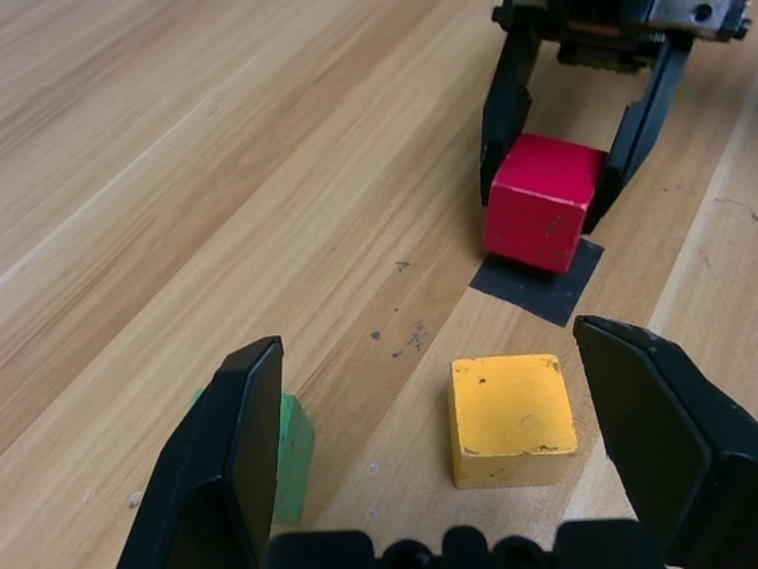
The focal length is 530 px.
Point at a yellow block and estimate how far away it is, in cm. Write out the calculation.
Position in the image: (509, 406)
Edges: (509, 357), (516, 485)
Size in pixels = sqrt((516 - 509)**2 + (485 - 357)**2) = 128 px
Physical size ~ 4.9 cm
Distance = focal length * physical size / size in pixels = 530 * 4.9 / 128 = 20.3 cm
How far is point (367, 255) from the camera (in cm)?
27.3
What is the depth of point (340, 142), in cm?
31.9
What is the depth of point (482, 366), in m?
0.199
